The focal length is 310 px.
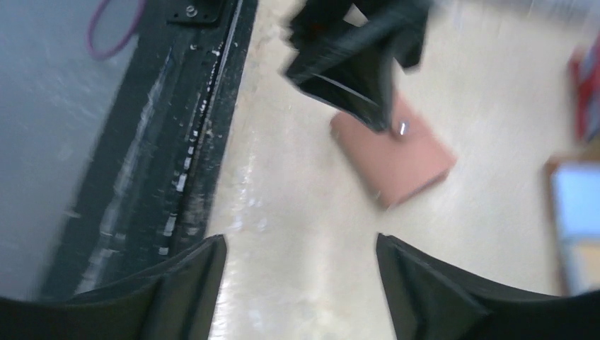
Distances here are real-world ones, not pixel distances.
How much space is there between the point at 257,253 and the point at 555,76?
36.9 cm

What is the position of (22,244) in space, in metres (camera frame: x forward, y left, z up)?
(0.300, 0.279, -0.069)

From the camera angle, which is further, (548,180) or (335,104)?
(548,180)

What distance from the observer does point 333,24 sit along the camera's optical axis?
0.164m

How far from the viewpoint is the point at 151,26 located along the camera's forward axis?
0.393 m

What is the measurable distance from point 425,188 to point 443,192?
18 mm

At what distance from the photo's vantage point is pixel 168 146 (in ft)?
1.086

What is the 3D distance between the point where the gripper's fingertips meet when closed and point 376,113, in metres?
0.102

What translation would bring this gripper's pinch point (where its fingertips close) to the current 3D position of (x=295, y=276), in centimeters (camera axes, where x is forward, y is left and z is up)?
(12.9, 0.7, -6.6)

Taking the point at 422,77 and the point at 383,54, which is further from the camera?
the point at 422,77

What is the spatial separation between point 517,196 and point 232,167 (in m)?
0.281

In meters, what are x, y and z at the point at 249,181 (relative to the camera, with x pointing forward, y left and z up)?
(0.315, 0.057, -0.008)

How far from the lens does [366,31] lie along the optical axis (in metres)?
0.142

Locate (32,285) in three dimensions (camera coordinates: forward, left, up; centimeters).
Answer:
(28.5, 25.6, -10.4)

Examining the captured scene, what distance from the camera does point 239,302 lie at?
0.273m

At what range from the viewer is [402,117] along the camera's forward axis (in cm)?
31.5

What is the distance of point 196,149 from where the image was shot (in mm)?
331

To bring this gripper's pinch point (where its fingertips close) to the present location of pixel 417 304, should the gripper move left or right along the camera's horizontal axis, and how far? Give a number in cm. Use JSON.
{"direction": "right", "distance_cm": 3.7}

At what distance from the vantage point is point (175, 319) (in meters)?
0.089

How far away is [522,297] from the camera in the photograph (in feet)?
0.206

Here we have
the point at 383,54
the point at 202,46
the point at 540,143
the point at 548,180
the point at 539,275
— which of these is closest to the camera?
the point at 383,54

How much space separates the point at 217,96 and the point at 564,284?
381 millimetres

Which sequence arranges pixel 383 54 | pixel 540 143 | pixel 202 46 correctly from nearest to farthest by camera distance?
pixel 383 54, pixel 540 143, pixel 202 46

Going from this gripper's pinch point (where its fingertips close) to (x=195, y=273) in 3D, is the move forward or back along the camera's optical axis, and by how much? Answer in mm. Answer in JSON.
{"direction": "back", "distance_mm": 44}

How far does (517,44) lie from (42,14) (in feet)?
2.010

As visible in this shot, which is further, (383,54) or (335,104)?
(335,104)

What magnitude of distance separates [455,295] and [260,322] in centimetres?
23.1
